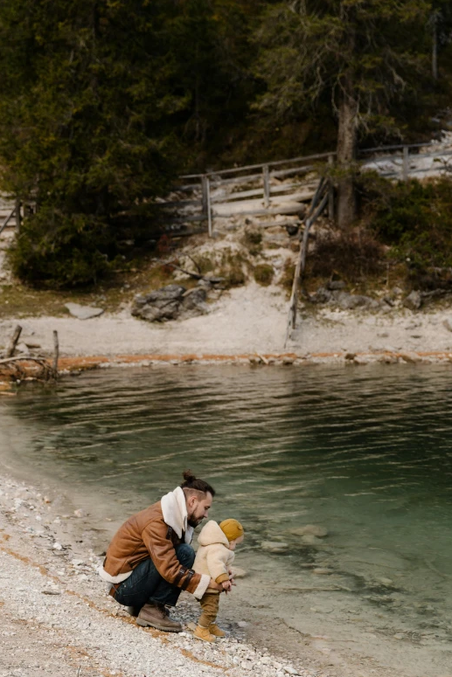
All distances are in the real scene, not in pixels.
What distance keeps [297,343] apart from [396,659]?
20467 millimetres

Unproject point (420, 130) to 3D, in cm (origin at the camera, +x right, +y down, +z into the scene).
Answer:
(975, -1046, 3749)

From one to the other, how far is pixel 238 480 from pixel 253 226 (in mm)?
23736

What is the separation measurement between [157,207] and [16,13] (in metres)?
10.5

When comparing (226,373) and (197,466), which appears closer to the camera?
(197,466)

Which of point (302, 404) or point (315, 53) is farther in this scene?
point (315, 53)

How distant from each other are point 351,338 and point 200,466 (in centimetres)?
1531

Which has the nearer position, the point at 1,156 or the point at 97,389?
the point at 97,389

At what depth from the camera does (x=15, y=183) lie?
105 ft

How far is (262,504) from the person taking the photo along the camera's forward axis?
1042cm

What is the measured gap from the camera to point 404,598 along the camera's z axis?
7.42 m

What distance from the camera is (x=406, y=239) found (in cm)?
3031

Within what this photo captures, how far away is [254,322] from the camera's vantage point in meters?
28.4

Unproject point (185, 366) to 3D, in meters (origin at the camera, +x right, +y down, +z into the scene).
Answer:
(-1.37, 0.95, 25.41)

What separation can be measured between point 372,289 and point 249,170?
38.3ft

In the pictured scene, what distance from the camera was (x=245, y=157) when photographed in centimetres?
3962

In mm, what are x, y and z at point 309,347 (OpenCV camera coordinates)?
(2920, 307, 26233)

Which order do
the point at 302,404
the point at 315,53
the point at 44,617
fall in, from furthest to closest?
the point at 315,53, the point at 302,404, the point at 44,617

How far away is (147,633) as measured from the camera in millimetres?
5957

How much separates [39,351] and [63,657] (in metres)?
21.3

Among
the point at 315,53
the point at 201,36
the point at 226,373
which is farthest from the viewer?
the point at 201,36

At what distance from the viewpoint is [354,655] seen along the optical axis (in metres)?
6.27

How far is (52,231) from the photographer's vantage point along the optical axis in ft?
103
